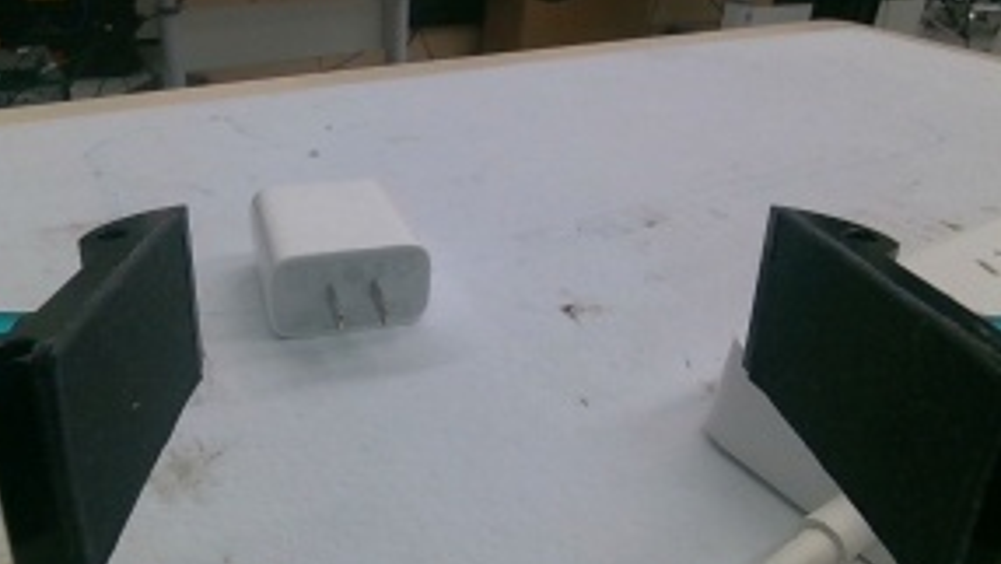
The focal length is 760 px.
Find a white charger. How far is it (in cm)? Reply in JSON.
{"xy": [341, 257], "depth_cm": 21.3}
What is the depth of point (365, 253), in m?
0.215
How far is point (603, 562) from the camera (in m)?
0.159
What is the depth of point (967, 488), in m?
0.068
